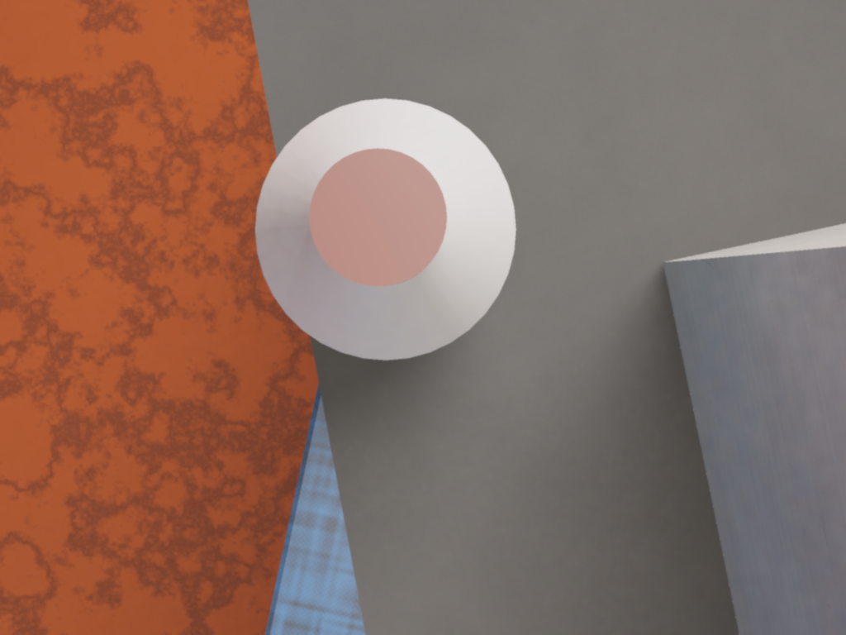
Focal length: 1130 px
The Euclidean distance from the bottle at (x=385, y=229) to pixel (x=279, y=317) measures 94 cm.
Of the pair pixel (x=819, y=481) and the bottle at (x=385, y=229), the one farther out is pixel (x=819, y=481).
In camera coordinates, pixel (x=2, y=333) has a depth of 117 cm.
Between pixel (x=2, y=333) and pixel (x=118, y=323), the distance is 12 cm.
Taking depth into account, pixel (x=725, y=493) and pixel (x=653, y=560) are 5 cm apart.
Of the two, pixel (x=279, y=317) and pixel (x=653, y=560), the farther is pixel (x=279, y=317).
